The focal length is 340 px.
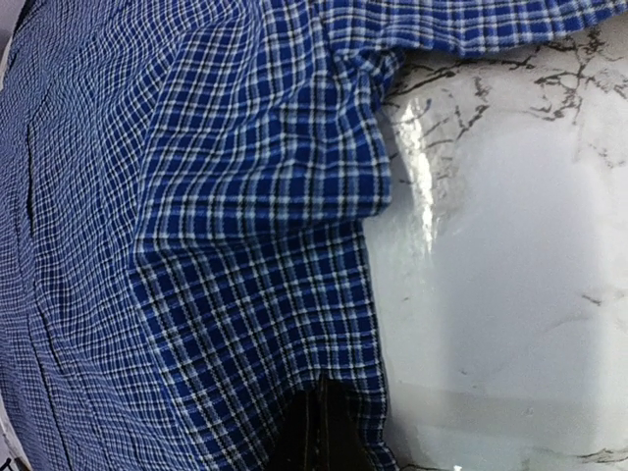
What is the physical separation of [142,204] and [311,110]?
5.0cm

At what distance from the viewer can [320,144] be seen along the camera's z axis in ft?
0.26

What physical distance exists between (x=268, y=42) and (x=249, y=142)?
0.100 ft

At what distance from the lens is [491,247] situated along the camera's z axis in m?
0.08

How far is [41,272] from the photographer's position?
0.18 meters

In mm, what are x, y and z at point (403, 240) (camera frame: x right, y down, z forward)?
(26, 2, 86)

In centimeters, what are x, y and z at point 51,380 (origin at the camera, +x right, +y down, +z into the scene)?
(-18.9, 10.9, 18.5)

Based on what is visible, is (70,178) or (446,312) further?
(70,178)

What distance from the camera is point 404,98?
8.5 centimetres

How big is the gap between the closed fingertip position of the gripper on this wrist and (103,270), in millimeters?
113

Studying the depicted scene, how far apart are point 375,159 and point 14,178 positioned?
30.4 cm

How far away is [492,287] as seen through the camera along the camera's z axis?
2.99 inches

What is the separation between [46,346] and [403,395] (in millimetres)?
236

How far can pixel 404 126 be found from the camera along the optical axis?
0.280 ft

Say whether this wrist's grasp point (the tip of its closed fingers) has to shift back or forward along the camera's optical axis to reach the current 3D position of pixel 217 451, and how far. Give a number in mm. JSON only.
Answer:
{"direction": "back", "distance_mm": 21}

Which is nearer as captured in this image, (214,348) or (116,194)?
(214,348)

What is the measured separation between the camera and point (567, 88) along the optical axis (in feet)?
0.21

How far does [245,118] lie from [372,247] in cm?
5.0

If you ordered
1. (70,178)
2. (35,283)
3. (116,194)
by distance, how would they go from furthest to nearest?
(35,283)
(70,178)
(116,194)

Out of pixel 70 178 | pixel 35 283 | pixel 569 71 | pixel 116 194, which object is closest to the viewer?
pixel 569 71

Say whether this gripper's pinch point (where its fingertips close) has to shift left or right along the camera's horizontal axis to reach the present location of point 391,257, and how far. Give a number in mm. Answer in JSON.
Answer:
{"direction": "right", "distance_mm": 21}

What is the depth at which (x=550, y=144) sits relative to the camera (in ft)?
0.22

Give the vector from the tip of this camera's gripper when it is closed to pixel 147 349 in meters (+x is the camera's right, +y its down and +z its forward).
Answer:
(-0.069, -0.002, 0.035)

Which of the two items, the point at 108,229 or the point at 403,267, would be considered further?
the point at 108,229

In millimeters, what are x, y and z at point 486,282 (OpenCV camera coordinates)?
(45, 12, 77)

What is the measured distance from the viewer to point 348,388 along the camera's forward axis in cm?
8.9

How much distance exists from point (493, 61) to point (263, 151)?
0.219 ft
